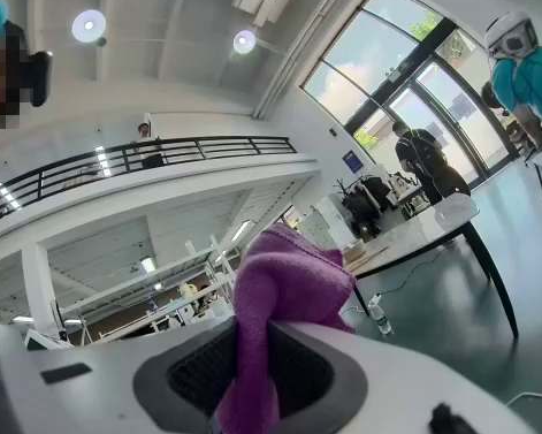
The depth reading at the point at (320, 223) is 4.29 m.
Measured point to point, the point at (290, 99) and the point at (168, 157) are 3.67 m apart.
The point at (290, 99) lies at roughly 4.42 m from the camera.
